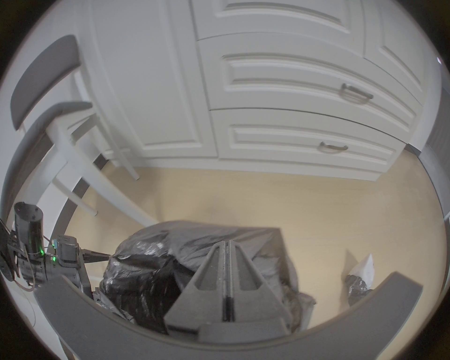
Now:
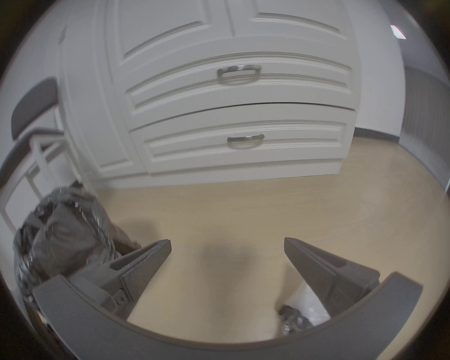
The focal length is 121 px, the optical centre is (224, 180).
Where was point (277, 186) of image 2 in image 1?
[337, 186]
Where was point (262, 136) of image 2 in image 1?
[346, 147]
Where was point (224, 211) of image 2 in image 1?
[304, 205]
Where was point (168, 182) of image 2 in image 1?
[238, 168]
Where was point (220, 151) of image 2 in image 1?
[309, 151]
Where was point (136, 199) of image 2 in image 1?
[201, 184]
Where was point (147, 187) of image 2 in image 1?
[210, 170]
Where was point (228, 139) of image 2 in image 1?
[321, 143]
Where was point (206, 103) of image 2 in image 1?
[320, 107]
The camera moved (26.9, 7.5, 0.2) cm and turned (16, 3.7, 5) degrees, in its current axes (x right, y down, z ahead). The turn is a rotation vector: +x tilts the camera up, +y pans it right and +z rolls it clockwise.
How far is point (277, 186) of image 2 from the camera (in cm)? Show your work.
Same point in image 1: (337, 186)
Lens distortion: too large to triangulate
Estimated depth ≈ 40.6 cm
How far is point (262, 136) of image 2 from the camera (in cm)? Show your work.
Same point in image 1: (346, 147)
Lens distortion: too large to triangulate
Estimated depth ≈ 33.7 cm
